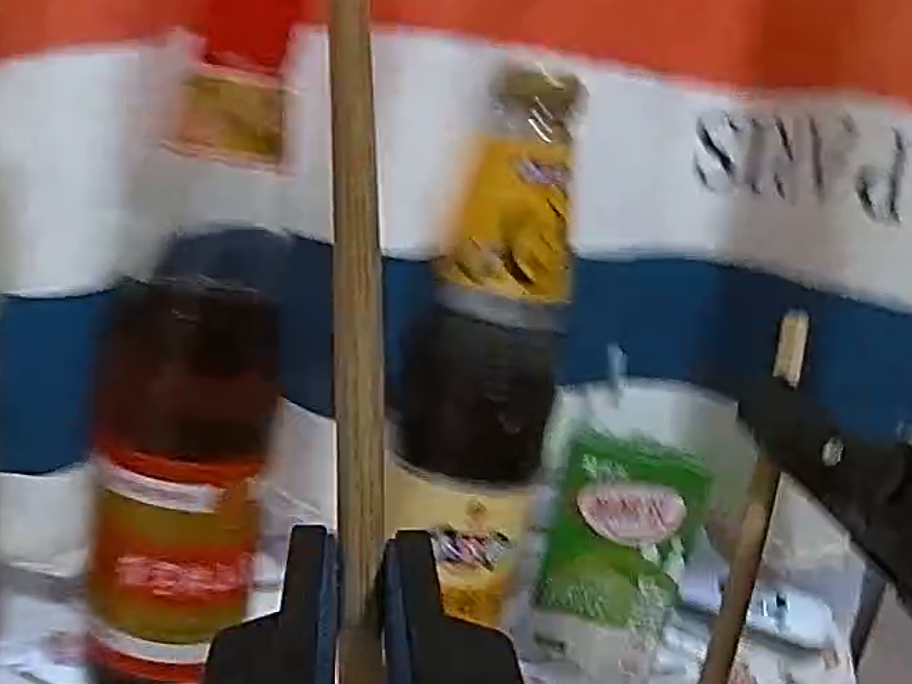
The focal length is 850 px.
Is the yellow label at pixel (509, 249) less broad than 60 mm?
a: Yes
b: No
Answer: a
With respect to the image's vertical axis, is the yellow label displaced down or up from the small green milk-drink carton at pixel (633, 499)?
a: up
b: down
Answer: a
